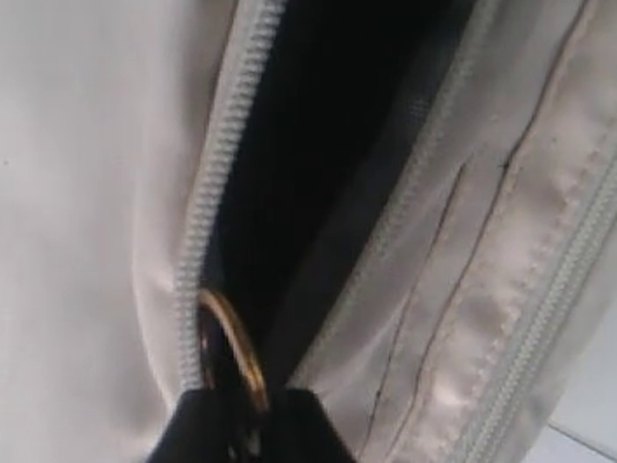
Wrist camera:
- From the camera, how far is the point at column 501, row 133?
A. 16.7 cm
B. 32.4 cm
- A. 16.7 cm
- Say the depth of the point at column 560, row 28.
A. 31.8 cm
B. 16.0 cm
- B. 16.0 cm
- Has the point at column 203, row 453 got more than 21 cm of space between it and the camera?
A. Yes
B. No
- B. No
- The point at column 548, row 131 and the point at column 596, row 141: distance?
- 0.9 cm
